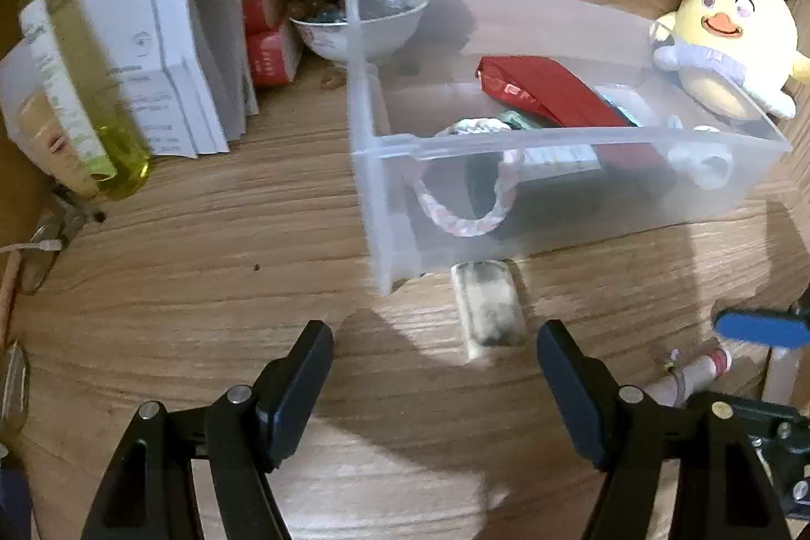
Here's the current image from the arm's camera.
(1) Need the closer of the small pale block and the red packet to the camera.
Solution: The small pale block
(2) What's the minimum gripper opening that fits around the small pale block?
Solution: ~25 mm
